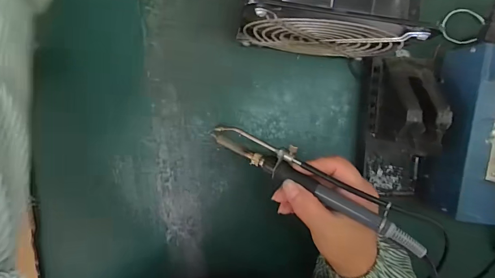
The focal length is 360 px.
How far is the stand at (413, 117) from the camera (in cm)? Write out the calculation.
Edge pixels: (412, 57), (404, 195)
Real size across the view ≈ 14.5 cm
Size in pixels = √((412 − 404)² + (195 − 57)²) = 138 px
Depth = focal length × real size ÷ size in pixels = 360 × 14.5 ÷ 138 = 37.8 cm
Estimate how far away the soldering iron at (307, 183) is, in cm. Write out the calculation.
Edge pixels: (213, 133), (426, 251)
Real size across the view ≈ 20.9 cm
Size in pixels = √((426 − 213)² + (251 − 133)²) = 244 px
Depth = focal length × real size ÷ size in pixels = 360 × 20.9 ÷ 244 = 30.8 cm
